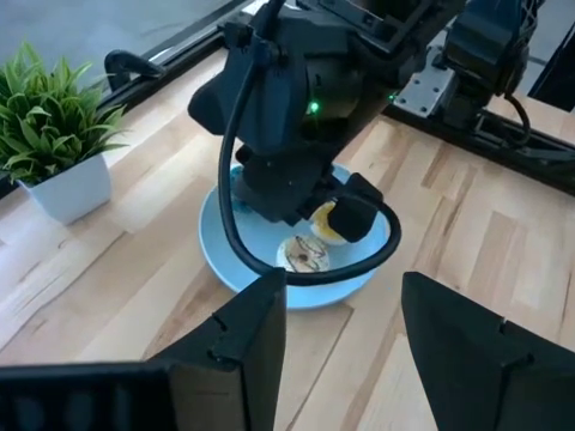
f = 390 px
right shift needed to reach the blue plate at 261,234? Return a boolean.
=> false
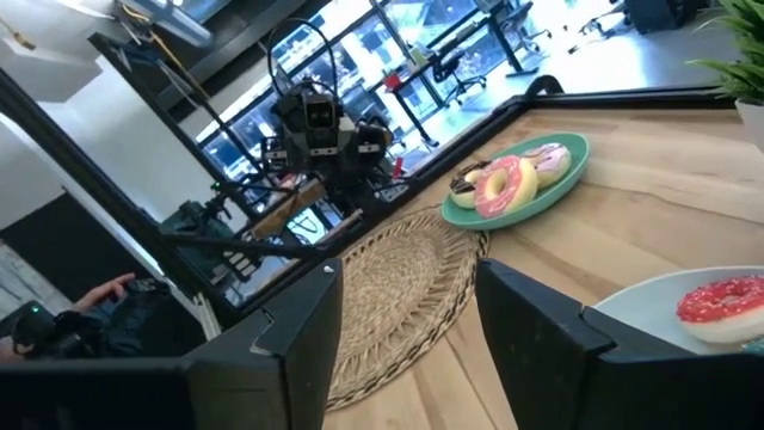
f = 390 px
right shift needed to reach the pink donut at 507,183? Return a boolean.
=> true
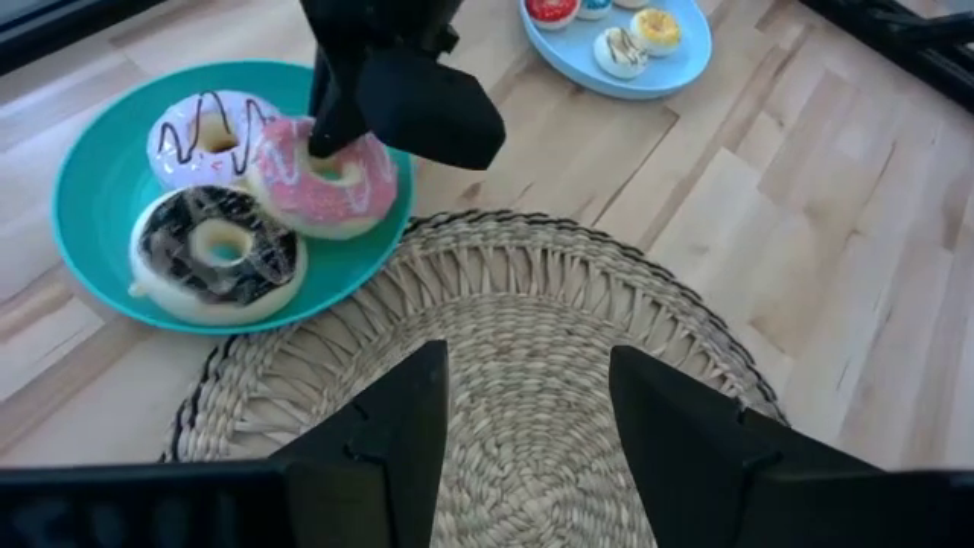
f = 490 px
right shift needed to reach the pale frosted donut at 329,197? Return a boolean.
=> false
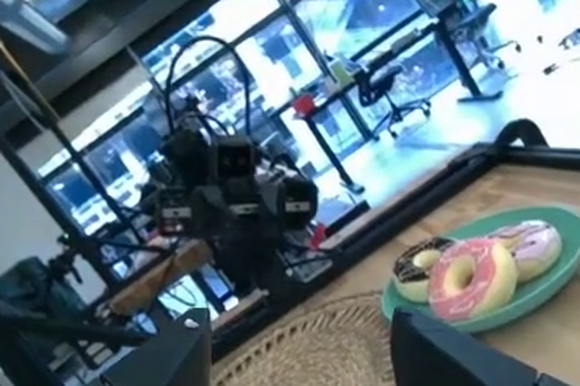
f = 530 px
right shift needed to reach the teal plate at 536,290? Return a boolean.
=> true
